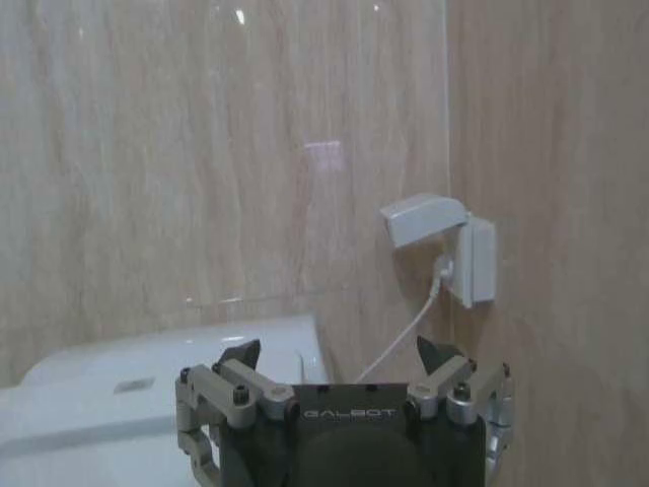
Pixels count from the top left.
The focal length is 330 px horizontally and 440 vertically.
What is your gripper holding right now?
Nothing, it's empty

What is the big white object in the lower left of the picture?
It looks like a white toilet, with its tank against the wall.

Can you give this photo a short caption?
Robot gripper in a tiled bathroom

From where this photo was taken, how far away is the spot at [615, 390]?
Around 288mm

Give me the depth of the wall socket near [461, 266].
Around 468mm

Depth estimate for the spot at [600, 359], please.
Around 299mm

How far is the spot at [615, 390] from the wall socket near [461, 266]?
Around 205mm

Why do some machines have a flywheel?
A flywheel stores energy as it spins, which helps keep the machine's speed steady.

